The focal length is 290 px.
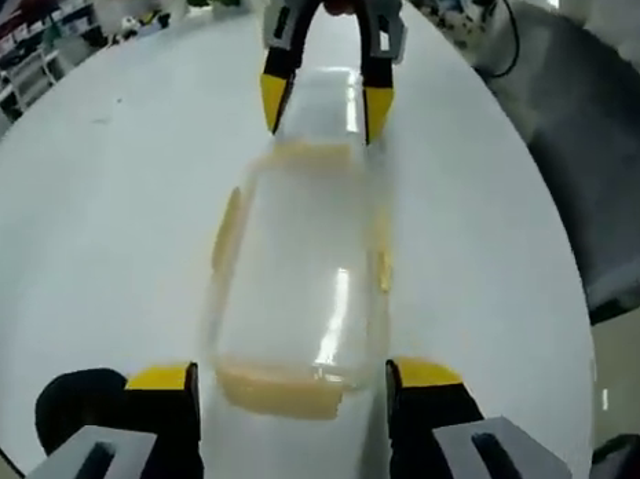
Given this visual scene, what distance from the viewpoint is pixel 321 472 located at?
0.12 meters

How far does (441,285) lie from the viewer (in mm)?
183

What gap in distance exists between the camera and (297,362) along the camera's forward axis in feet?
0.52

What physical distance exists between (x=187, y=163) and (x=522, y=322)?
0.32 metres

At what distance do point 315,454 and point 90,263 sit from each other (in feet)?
0.75

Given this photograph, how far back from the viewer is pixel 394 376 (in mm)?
97

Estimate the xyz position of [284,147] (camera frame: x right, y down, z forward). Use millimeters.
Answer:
(-32, -85, 260)

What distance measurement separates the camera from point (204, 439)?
13.0 cm

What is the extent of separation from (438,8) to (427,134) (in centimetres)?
333.1

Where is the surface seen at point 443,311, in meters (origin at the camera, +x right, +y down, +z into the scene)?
(0.080, 0.047, 0.173)

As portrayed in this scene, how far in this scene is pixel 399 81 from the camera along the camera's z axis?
34.0 cm

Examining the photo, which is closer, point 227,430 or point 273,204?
point 227,430

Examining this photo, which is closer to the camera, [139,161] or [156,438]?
[156,438]

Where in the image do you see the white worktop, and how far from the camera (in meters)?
(94,241), 0.206 meters

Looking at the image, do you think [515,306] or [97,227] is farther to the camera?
[97,227]

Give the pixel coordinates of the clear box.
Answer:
(307, 262)

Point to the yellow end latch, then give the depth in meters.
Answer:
(284, 390), 0.148 meters

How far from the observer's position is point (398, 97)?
1.037 feet

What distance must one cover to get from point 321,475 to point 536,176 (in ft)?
1.05

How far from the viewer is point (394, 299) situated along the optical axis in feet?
0.59
